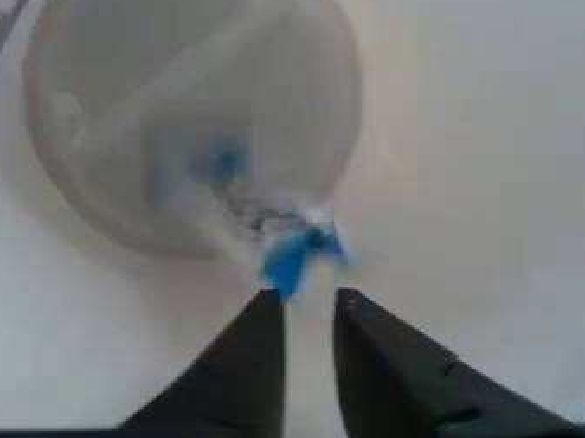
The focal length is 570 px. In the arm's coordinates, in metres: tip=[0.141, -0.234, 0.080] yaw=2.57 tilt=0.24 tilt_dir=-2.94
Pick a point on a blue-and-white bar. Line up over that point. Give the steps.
Blue-and-white bar: at (269, 234)
Going straight down, the gripper lands at: (248, 222)
Gap right in the image ≈ 0.007 m
Gap up in the image ≈ -0.005 m
Image right, in the arm's axes = (cos(yaw), sin(yaw)) = (cos(2.57), sin(2.57)) = (-0.841, 0.541)
Image up, in the arm's axes = (-sin(yaw), cos(yaw)) = (-0.541, -0.841)
Move = gap right * image right + gap up * image up = 0.007 * (-0.841, 0.541) + (-0.005) * (-0.541, -0.841) = (-0.003, 0.008) m
Goal = tip + move = (0.141, -0.234) + (-0.003, 0.008) = (0.138, -0.226) m
Distance to move = sqrt((-0.003)^2 + 0.008^2) = 0.009 m
Lined up already (within 0.02 m)? 0.009 < 0.02, so yes
